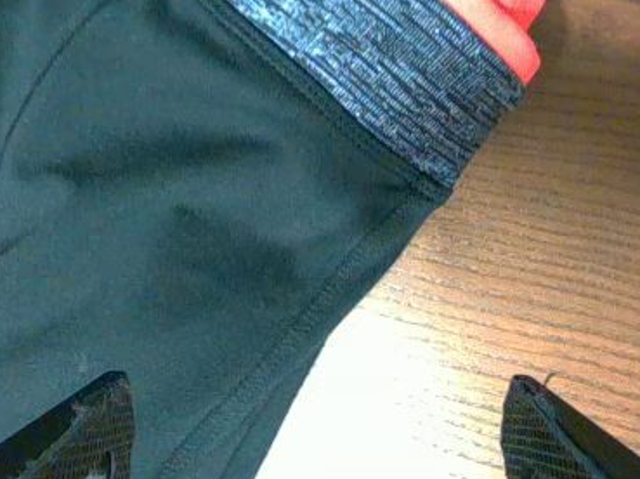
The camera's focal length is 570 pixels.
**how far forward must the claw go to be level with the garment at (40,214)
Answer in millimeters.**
109 millimeters.

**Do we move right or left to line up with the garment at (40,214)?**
Left.

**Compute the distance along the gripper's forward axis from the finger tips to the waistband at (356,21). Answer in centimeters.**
8.5 centimeters.

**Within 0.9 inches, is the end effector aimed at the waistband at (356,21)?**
Nope.

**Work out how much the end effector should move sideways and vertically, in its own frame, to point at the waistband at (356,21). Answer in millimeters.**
Right 9 millimeters / up 55 millimeters.

